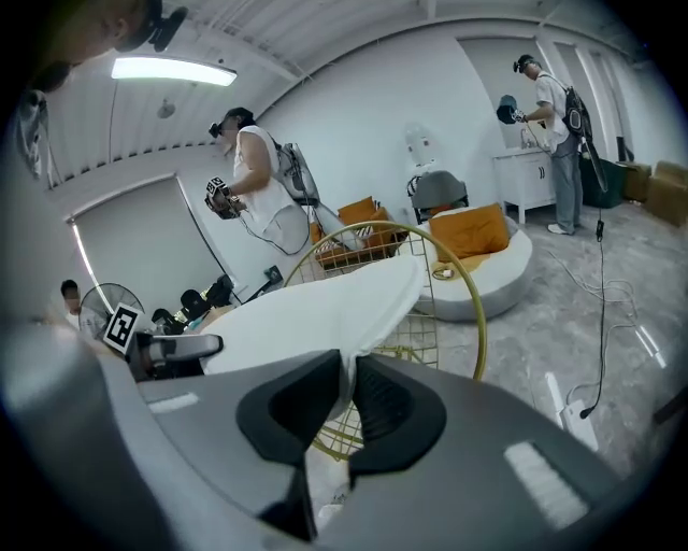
I'm trying to figure out if point (489,282) or point (363,188) is closer to the camera. Which? Return JSON. -> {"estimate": "point (489,282)"}
I'm trying to figure out if point (464,312) or point (382,169) is closer to the camera. Which? Return JSON. -> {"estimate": "point (464,312)"}
I'm trying to figure out if point (468,182) or point (217,276) is closer to the camera. Which? Return JSON. -> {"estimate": "point (468,182)"}
What's the distance to point (309,198) from the camera position? I need it in feet. Return JSON. -> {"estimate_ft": 2.8}
Could you tell me how far apart point (309,198) and point (468,182) really are? I need it in feet. Return JSON. -> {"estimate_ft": 6.6}
